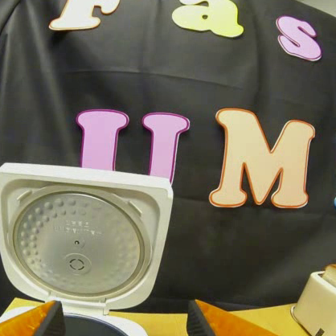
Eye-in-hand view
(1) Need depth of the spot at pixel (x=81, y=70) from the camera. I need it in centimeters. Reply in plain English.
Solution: Around 68 cm.
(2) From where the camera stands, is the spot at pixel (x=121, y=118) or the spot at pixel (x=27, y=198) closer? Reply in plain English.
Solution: Pretty sure it's the spot at pixel (x=27, y=198).
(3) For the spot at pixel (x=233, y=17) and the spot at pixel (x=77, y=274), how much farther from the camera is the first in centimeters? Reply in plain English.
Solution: About 37 cm further away.
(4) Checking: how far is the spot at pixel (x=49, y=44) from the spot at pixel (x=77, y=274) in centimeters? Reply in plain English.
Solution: approx 76 cm
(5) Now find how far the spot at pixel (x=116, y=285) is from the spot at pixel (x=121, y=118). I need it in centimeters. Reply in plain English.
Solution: Estimated: 50 cm.
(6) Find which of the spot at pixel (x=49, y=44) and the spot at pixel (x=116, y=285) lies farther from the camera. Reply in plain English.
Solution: The spot at pixel (x=49, y=44) is the farther one.
